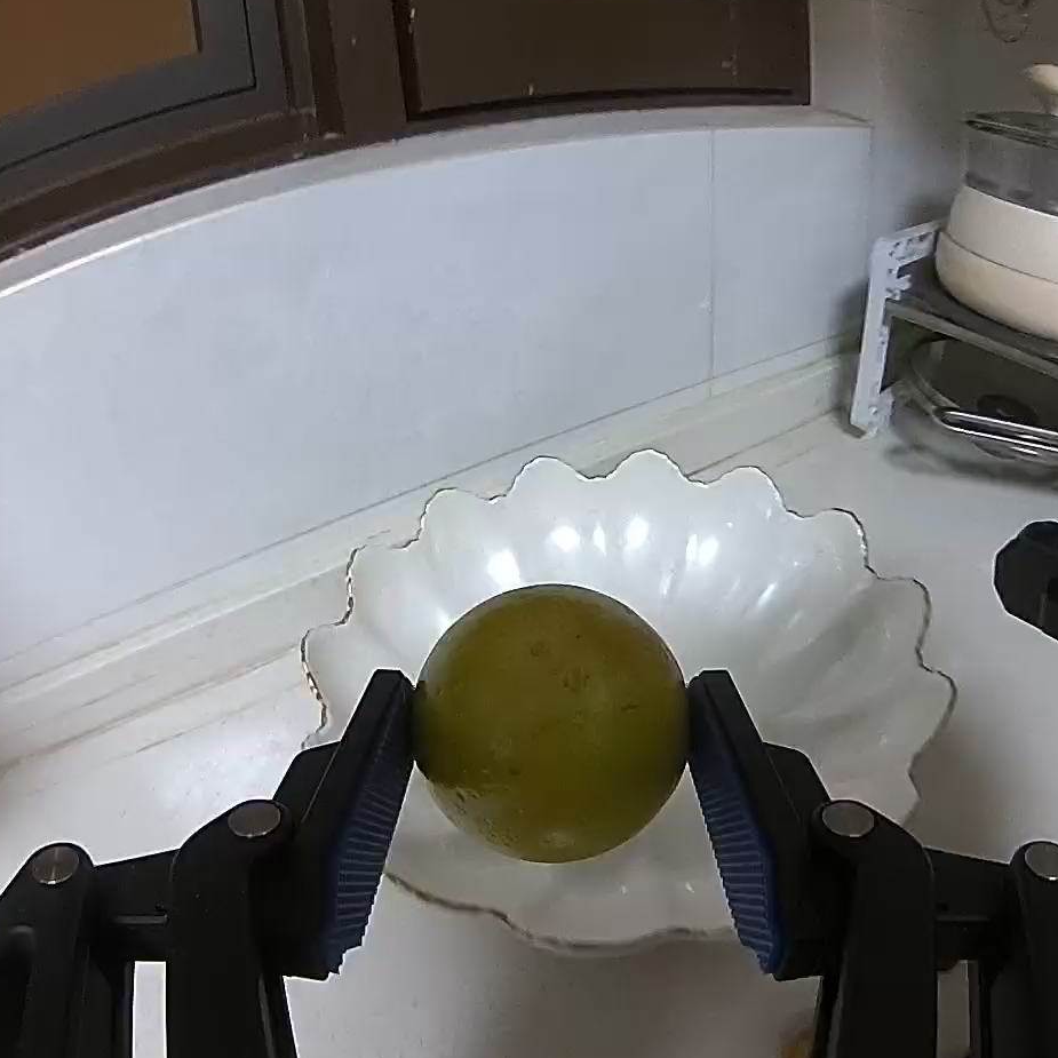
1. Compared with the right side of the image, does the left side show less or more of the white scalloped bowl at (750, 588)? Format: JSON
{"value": "less"}
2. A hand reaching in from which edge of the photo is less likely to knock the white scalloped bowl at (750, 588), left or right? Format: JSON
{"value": "left"}
